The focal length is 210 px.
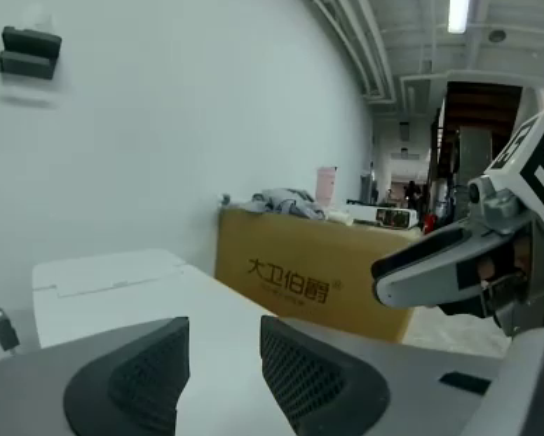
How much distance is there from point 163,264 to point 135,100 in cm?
57.1

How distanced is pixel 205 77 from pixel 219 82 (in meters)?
0.083

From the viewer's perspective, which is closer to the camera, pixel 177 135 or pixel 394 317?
pixel 394 317

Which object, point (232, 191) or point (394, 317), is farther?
point (232, 191)

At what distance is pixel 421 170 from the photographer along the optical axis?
13.486ft

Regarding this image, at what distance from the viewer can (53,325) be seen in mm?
198

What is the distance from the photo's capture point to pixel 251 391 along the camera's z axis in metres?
0.226

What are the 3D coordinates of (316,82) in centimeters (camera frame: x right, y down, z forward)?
(42.9, -118.6, 170.5)

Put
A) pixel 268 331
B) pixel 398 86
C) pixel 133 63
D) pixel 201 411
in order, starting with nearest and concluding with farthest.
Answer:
pixel 268 331
pixel 201 411
pixel 133 63
pixel 398 86

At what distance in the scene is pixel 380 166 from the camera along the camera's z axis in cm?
439.4

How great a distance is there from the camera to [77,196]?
0.474 meters

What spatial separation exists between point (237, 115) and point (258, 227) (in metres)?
0.588

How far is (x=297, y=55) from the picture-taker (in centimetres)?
141.0

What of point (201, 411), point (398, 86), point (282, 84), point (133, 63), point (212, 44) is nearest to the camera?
point (201, 411)

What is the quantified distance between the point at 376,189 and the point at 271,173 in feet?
9.321

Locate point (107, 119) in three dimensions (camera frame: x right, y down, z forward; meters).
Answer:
(-0.512, -0.323, 0.509)

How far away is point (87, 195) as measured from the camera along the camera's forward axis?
1.636ft

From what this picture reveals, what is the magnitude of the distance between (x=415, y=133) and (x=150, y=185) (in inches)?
204.54

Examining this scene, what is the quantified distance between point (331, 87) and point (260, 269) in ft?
6.750

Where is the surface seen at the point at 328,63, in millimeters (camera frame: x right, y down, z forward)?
(645, -1567, 1923)

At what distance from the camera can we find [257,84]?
42.67 inches

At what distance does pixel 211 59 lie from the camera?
2.623ft

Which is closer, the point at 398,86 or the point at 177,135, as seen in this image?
the point at 177,135
